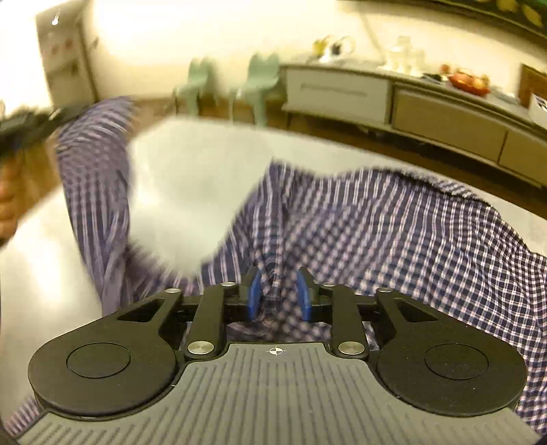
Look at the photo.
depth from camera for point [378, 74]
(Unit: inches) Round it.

40 inches

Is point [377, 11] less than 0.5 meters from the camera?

no

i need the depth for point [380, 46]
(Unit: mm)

1142 millimeters

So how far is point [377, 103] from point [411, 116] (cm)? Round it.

18 centimeters

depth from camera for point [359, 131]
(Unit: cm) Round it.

144 centimeters

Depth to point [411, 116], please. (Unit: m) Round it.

1.02 meters

